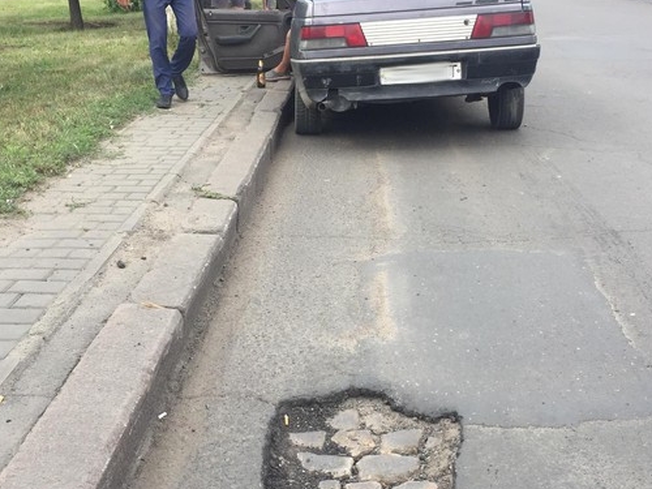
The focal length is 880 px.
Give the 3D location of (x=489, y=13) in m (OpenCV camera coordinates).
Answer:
(1.23, -1.72, 6.73)

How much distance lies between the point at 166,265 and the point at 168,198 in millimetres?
1213

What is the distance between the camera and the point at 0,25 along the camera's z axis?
56.7 ft

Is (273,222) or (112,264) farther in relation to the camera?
(273,222)

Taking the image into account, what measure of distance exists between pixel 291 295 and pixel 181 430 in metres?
1.32

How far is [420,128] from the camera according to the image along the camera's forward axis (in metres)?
8.08

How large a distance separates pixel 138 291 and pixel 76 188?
2018 mm

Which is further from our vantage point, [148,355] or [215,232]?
[215,232]

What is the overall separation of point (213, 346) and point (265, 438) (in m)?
0.84

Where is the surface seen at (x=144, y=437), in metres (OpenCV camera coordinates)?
(-0.64, 0.68, 3.09)

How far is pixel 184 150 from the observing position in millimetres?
6613

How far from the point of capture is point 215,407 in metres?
3.35

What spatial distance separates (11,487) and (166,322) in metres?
1.19

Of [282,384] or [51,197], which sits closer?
[282,384]

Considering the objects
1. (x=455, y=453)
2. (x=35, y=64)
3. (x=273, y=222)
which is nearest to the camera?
(x=455, y=453)

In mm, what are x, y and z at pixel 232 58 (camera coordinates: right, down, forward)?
(-982, -1956, 9456)

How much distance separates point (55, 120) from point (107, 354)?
474 centimetres

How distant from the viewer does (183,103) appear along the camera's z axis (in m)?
8.56

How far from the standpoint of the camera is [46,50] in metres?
12.9

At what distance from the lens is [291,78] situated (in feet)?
33.1

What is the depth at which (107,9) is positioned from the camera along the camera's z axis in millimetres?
20119

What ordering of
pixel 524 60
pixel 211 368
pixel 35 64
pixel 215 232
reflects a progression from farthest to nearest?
1. pixel 35 64
2. pixel 524 60
3. pixel 215 232
4. pixel 211 368

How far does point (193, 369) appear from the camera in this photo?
365cm
